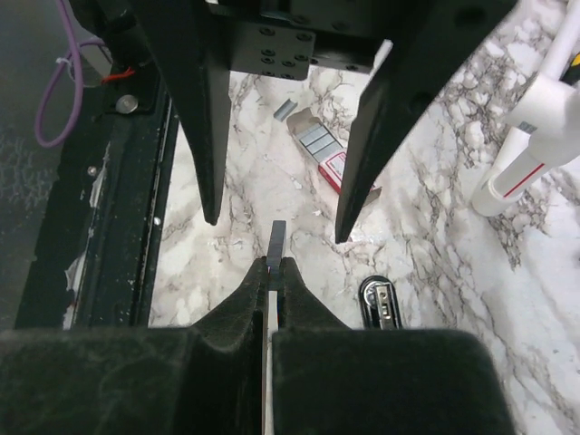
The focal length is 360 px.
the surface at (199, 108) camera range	13.2 cm
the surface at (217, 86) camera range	14.2 cm
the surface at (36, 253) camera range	39.9 cm
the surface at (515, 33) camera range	47.9 cm
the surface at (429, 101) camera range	12.3 cm
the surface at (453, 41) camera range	10.2 cm
